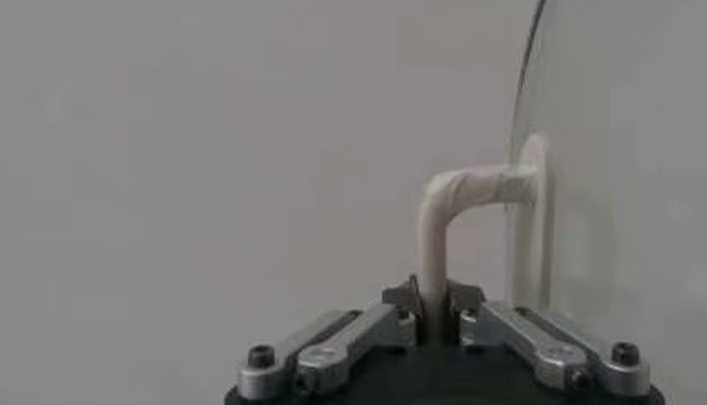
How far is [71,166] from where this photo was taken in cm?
52.9

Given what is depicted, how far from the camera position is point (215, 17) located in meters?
0.512

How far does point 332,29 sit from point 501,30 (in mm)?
154

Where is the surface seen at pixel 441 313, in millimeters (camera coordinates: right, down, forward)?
(34, 43, 214)

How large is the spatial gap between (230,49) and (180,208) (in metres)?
0.153

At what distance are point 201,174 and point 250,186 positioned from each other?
4.6 centimetres

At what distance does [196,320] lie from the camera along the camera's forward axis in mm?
519

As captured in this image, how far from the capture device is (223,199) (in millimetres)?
514

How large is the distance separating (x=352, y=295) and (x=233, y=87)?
0.715ft

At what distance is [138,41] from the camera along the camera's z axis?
519mm

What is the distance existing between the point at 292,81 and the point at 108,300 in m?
0.262

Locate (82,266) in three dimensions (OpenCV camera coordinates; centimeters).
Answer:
(-24.7, 5.8, 53.0)

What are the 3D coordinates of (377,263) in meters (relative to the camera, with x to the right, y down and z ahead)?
(0.023, 0.054, 0.500)

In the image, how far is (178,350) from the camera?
0.522m

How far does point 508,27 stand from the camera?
47.7cm

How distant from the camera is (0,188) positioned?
1.762 ft

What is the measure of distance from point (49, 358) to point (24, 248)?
0.104 meters

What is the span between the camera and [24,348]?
1.765ft
